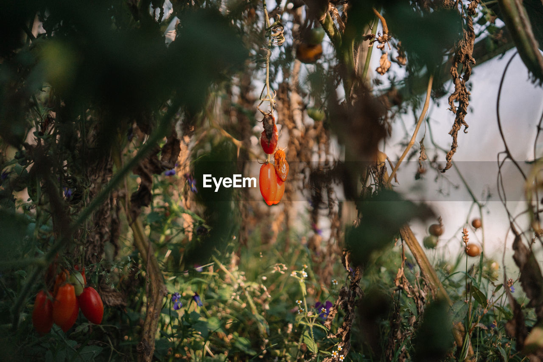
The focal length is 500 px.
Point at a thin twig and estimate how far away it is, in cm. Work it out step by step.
Position in the image: (416, 129)
Edge pixels: (389, 184), (433, 75)
Size in the image = √((433 − 389)² + (184 − 75)²) = 118 px
Real size ≈ 17.6 cm
Distance = focal length × real size / size in the image = 500 × 17.6 / 118 = 74.6 cm
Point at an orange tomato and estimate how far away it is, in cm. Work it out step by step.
Position in the image: (64, 304)
Edge pixels: (60, 326), (68, 283)
Size in the image = √((68 − 60)² + (326 − 283)²) = 44 px
Real size ≈ 5.8 cm
Distance = focal length × real size / size in the image = 500 × 5.8 / 44 = 65.9 cm
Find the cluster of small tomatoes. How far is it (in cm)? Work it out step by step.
Position in the image: (273, 169)
Edge pixels: (270, 114), (273, 204)
Size in the image = √((273 − 270)² + (204 − 114)²) = 90 px
Real size ≈ 14.0 cm
Distance = focal length × real size / size in the image = 500 × 14.0 / 90 = 77.8 cm
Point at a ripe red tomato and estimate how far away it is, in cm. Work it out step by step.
Position in the image: (42, 313)
Edge pixels: (42, 290), (43, 335)
Size in the image = √((43 − 42)² + (335 − 290)²) = 45 px
Real size ≈ 5.8 cm
Distance = focal length × real size / size in the image = 500 × 5.8 / 45 = 64.4 cm
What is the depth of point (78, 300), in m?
0.693
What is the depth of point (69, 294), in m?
0.663
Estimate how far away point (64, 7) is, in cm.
39.8
